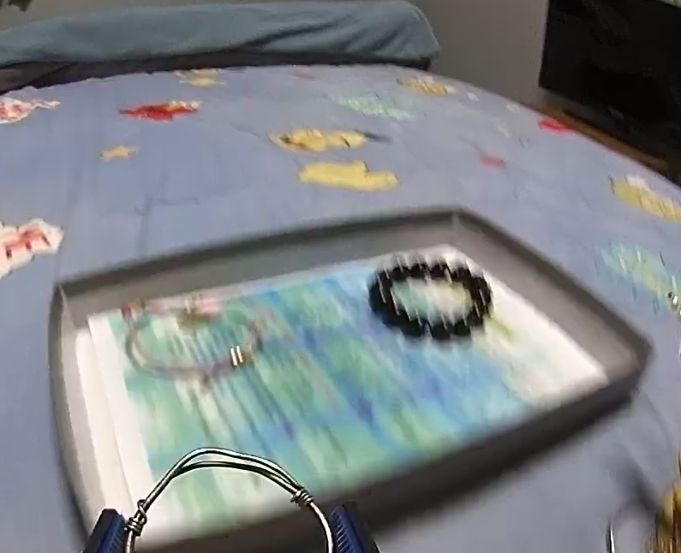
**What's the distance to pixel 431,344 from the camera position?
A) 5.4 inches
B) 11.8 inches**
B

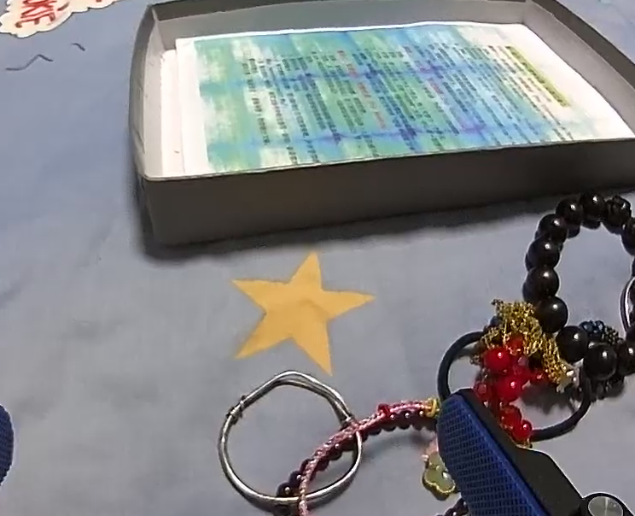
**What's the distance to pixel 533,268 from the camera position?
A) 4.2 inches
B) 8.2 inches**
B

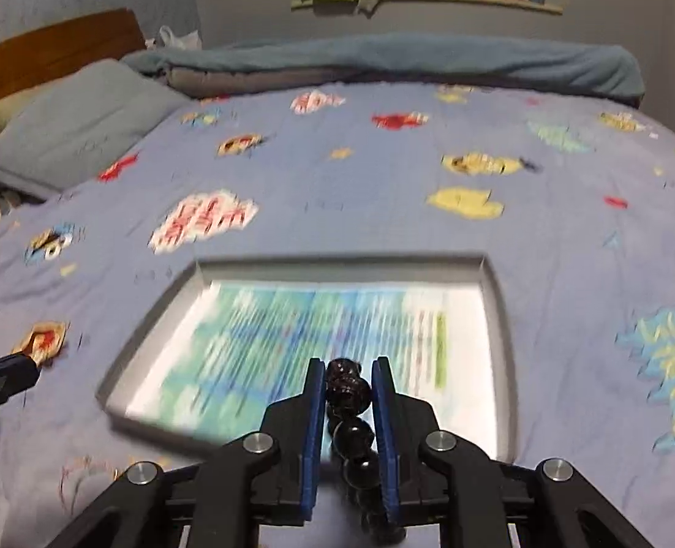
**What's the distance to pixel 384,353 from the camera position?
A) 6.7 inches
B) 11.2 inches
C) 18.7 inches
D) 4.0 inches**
B

